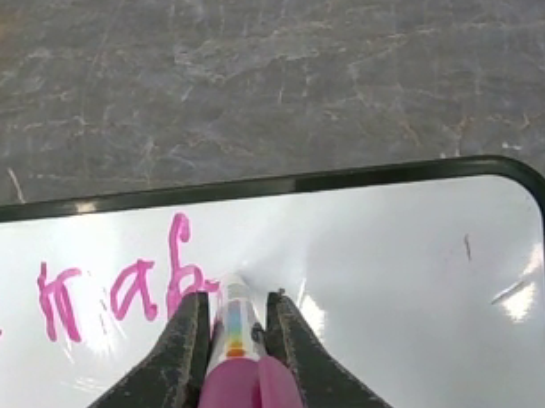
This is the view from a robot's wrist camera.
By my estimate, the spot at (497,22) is 39.8 cm from the camera.
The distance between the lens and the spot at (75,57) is 48.5 cm.
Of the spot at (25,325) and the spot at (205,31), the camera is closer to the spot at (25,325).
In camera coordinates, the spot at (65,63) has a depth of 48.5 cm.
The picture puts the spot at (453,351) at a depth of 20.9 cm.
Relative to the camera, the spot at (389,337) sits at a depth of 21.3 cm.
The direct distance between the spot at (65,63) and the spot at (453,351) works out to 36.9 cm.
